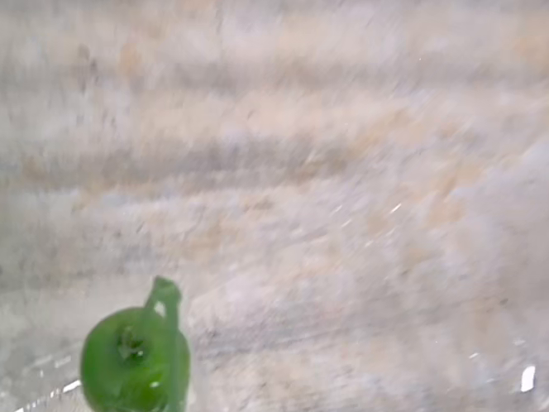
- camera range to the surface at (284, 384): 23.0 cm.
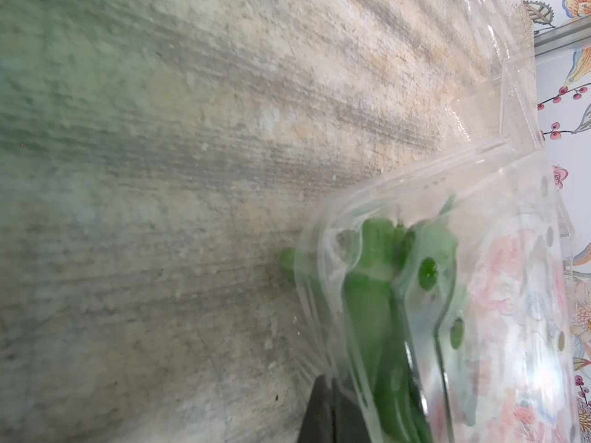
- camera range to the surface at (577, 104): 53.6 cm.
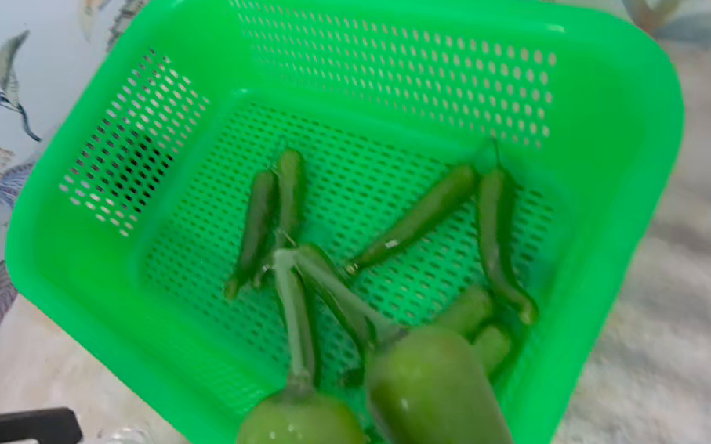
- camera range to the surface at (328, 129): 42.7 cm.
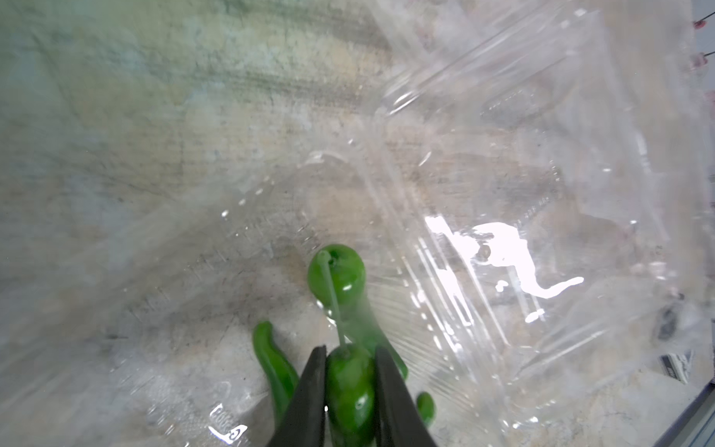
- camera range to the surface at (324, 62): 14.4 cm.
